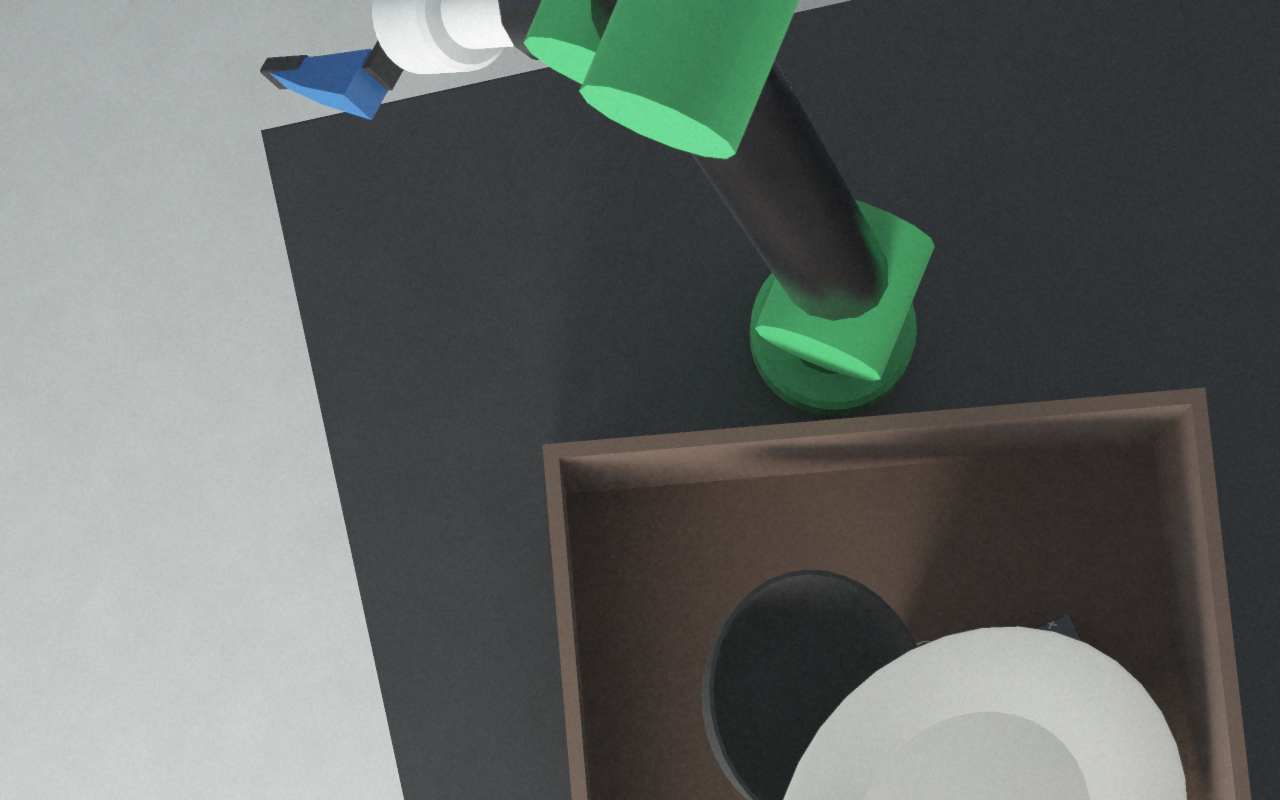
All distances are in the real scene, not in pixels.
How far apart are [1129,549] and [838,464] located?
19.7 cm

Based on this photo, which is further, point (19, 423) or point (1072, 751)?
point (19, 423)

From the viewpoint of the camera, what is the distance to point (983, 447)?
2.27 m

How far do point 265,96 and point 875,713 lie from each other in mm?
1283

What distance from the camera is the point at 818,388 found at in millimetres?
2293

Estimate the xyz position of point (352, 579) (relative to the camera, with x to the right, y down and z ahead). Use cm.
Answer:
(-25.1, 15.7, 313.4)

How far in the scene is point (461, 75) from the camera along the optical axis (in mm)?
3203

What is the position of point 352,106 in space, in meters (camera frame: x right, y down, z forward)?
(-0.158, -0.161, 1.965)

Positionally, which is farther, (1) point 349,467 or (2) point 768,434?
(1) point 349,467

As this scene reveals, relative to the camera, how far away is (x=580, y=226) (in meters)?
2.35

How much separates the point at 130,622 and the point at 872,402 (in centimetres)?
103.2

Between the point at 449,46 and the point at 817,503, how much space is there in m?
0.51

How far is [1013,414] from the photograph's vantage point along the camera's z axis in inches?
84.79

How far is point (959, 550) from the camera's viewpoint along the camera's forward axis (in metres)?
2.31

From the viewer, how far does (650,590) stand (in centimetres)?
230.6

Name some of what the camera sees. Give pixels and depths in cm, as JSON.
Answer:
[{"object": "bowl", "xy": [791, 671], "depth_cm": 219.6}]

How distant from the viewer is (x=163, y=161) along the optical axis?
319.2cm

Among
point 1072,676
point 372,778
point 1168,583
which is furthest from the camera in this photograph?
point 372,778
